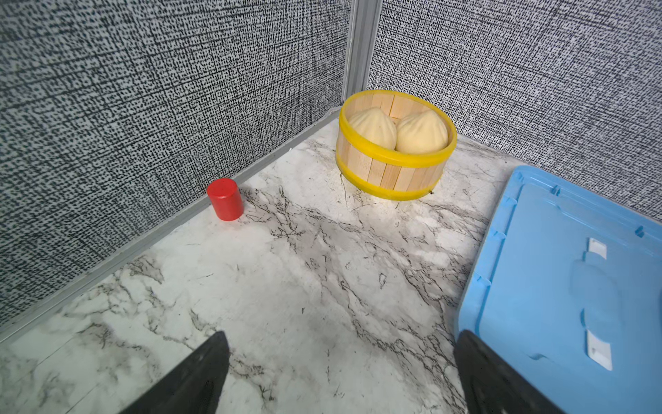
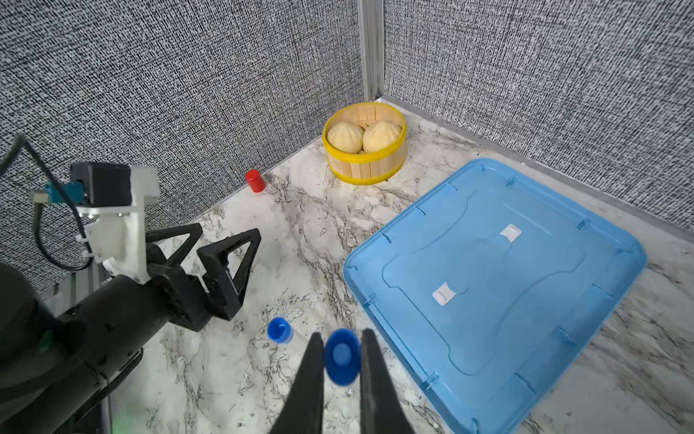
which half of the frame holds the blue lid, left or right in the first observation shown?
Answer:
right
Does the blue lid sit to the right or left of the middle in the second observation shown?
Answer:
right
